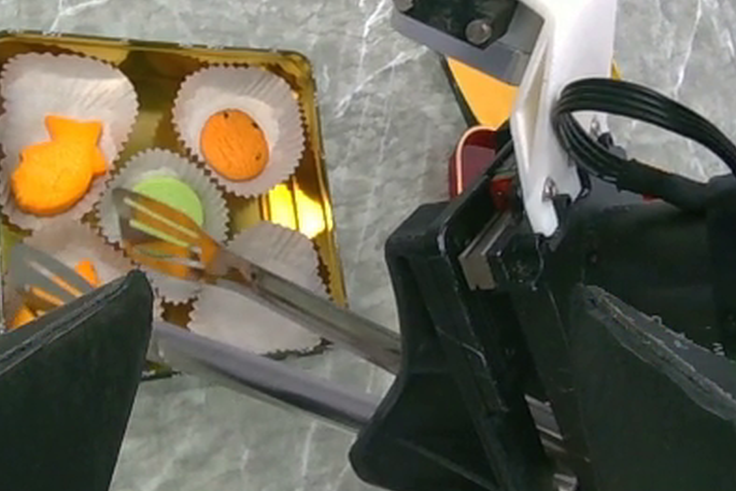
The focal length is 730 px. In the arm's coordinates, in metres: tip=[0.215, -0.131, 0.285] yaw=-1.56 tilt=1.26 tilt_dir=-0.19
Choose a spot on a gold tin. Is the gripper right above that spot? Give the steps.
Gold tin: at (157, 66)
Spot straight below the gripper: (95, 385)
Gap right in the picture: about 0.006 m
Gap up in the picture: about 0.171 m
Picture right, in the arm's axes = (cos(yaw), sin(yaw)) = (cos(-1.56), sin(-1.56)) = (0.011, -1.000)
Picture up, in the arm's axes = (-sin(yaw), cos(yaw)) = (1.000, 0.011)
Move = gap right * picture right + gap up * picture up = 0.006 * (0.011, -1.000) + 0.171 * (1.000, 0.011) = (0.171, -0.004) m
New position = tip + move = (0.215, -0.131) + (0.171, -0.004) = (0.386, -0.135) m
Length of the move = sqrt(0.171^2 + (-0.004)^2) = 0.171 m
Lined up (within 0.02 m)? 0.171 >= 0.02, so no
